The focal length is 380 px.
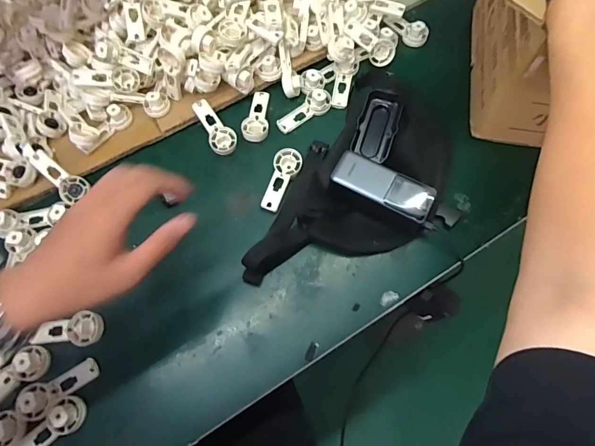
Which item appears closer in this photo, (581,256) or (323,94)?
(581,256)

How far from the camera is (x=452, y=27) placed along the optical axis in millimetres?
674

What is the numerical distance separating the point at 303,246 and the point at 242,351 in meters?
0.16

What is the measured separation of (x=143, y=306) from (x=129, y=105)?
1.051ft

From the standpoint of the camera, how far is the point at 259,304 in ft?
1.62

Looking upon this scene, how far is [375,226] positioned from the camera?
0.54 m

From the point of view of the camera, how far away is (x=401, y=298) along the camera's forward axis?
1.632 feet

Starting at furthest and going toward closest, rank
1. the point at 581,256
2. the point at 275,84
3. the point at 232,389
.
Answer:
the point at 275,84 → the point at 232,389 → the point at 581,256

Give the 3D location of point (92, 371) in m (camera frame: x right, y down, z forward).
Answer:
(-0.252, 0.182, 0.449)

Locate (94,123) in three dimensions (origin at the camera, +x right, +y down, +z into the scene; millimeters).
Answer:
(-305, -150, 550)

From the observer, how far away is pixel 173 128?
0.57 meters

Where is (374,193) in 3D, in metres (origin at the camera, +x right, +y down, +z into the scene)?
(0.097, -0.037, 0.492)

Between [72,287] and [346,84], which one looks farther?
[346,84]

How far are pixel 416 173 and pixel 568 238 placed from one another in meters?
0.26

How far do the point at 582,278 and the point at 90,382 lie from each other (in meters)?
0.50

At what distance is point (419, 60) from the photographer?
0.66 meters

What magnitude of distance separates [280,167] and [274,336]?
0.23 metres

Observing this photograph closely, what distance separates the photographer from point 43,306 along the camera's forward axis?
26.8 centimetres

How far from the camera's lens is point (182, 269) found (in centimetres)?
50.0

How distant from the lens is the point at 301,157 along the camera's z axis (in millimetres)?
551

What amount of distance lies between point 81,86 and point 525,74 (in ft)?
1.93

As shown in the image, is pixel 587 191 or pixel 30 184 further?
pixel 30 184

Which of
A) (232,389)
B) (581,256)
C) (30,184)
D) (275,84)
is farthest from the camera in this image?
(275,84)
